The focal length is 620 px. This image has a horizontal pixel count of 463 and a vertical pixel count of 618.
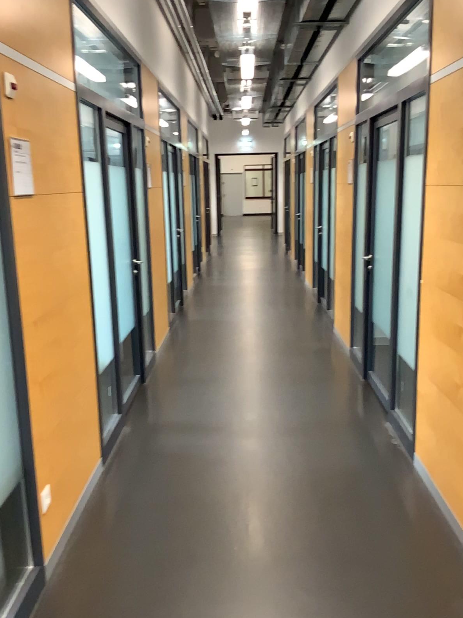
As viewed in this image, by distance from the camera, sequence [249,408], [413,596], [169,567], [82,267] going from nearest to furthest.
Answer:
[413,596] < [169,567] < [82,267] < [249,408]

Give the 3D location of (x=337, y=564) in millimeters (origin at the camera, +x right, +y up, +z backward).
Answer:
(451, -1088, -2653)

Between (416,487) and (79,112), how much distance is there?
8.68 feet

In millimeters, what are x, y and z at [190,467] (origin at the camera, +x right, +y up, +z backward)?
(-236, -913, -3600)

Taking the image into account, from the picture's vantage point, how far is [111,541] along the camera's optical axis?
2877 millimetres

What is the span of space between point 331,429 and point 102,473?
1498mm

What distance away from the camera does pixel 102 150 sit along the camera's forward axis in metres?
3.73

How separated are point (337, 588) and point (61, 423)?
141 centimetres

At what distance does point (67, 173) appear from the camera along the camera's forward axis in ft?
9.89

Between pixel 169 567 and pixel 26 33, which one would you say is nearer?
pixel 26 33

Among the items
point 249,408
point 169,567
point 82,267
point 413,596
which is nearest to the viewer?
point 413,596

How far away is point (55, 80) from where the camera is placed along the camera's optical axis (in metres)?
2.87

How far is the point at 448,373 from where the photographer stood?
2.83 metres

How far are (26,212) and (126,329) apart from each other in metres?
1.93

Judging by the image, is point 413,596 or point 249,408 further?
point 249,408

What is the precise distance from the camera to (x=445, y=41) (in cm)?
278

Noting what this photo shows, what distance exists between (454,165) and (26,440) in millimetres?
2096

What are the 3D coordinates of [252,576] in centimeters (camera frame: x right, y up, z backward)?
(9, -111, -260)

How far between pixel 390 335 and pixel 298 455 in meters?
1.53

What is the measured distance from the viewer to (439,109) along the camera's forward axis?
109 inches

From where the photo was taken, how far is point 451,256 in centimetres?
276

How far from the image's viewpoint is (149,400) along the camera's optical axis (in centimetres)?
470

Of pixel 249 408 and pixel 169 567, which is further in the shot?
pixel 249 408
